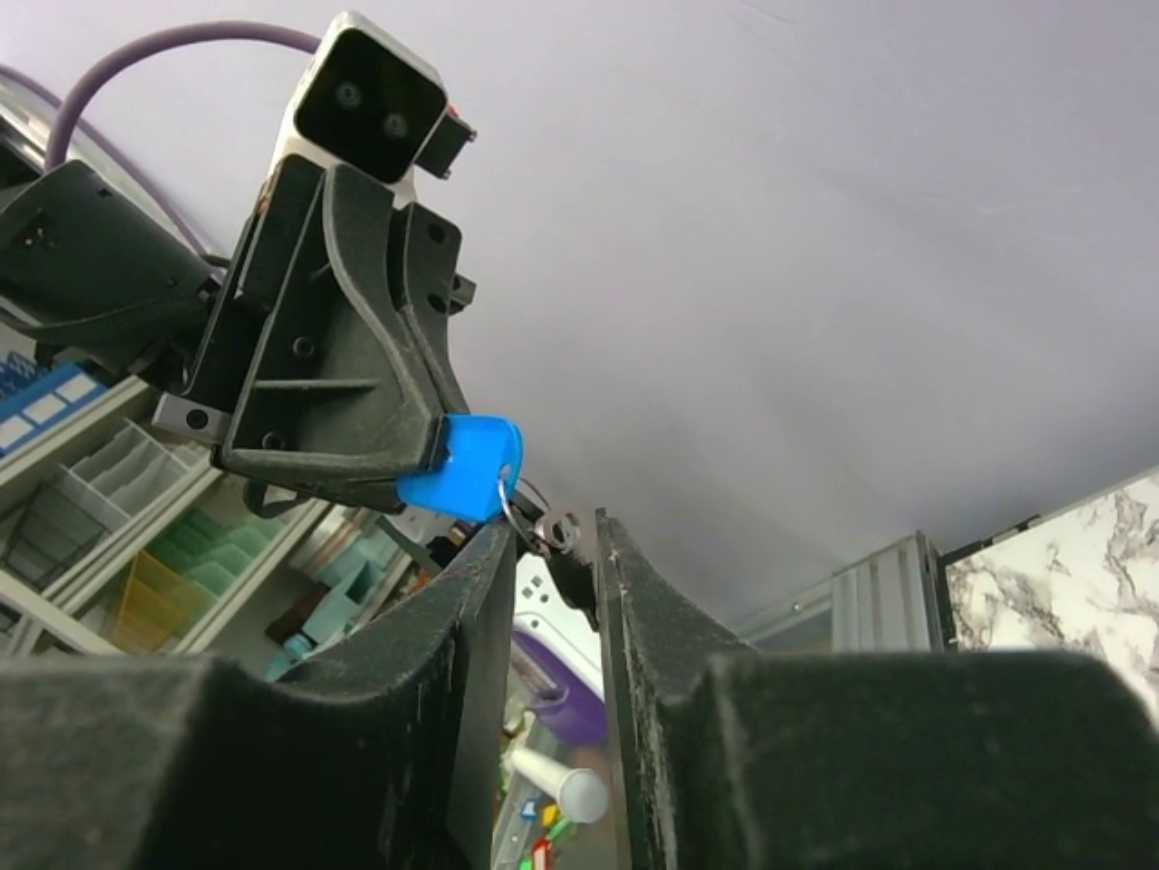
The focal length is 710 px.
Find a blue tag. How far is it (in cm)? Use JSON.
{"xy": [484, 444], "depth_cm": 14.6}
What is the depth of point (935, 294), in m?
0.506
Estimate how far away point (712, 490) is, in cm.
67.3
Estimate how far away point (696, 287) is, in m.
0.558
